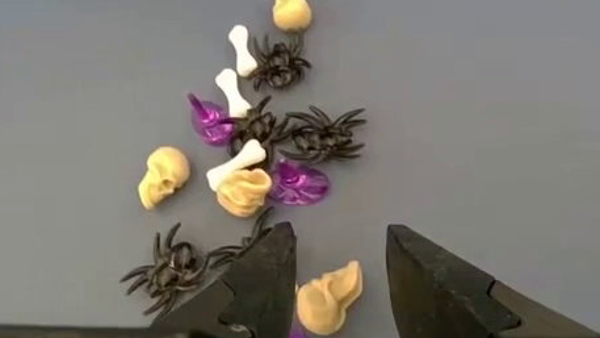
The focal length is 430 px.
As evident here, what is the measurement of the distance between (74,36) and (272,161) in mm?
141

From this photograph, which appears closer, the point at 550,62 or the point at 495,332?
the point at 495,332

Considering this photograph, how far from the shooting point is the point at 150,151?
177 mm

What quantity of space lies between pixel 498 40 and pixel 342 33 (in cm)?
6.0

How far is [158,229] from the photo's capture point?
0.160m

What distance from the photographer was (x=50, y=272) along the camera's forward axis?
163 millimetres

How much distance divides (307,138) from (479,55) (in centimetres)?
7.1

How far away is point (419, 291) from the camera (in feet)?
0.269

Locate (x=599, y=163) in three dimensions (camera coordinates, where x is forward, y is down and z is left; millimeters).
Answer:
(135, -2, -94)

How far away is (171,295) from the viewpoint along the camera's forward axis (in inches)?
5.79

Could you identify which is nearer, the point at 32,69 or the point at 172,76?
the point at 172,76

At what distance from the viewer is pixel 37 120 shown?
20.0 centimetres

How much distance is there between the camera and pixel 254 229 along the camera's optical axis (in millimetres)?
150

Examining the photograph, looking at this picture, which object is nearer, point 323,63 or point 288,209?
point 288,209

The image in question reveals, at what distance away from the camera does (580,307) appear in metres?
0.120

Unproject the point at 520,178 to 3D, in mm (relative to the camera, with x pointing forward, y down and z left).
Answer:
(138, 3, -71)

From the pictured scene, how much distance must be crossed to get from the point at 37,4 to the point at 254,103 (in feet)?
0.532

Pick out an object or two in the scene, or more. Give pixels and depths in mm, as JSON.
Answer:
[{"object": "tan skull", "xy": [328, 303], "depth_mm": 124}]
